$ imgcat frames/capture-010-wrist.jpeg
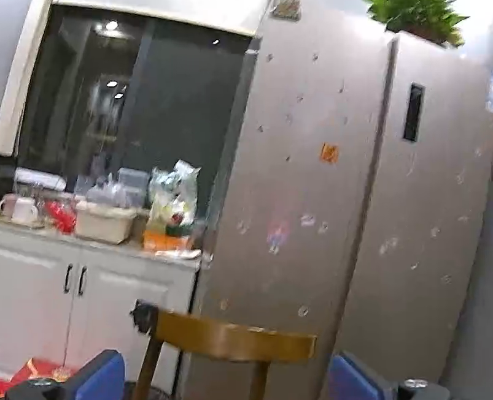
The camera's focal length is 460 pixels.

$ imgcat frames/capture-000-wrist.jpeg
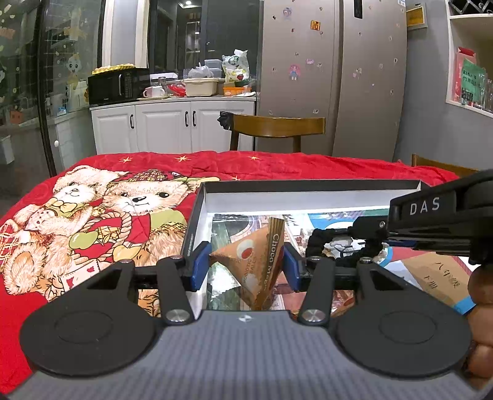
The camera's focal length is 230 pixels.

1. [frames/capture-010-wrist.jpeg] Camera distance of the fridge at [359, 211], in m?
1.45 m
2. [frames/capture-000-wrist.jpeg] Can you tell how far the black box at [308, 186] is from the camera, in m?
0.27 m
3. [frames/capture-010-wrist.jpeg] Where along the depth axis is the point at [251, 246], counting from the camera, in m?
1.40 m
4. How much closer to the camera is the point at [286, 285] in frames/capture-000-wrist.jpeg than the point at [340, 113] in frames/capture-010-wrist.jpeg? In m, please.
1.27 m
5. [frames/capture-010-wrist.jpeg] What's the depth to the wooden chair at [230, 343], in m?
1.10 m
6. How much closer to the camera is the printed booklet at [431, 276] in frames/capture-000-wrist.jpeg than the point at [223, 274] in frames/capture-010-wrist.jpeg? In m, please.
1.24 m
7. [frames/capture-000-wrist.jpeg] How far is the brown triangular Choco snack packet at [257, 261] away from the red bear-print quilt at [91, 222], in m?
0.22 m
